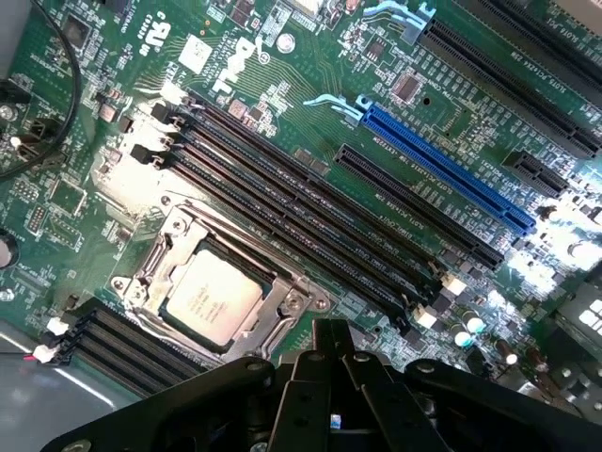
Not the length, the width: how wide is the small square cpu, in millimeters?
38
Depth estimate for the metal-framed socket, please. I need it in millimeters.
189
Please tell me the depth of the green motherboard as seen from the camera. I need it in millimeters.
166
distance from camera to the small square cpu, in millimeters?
187
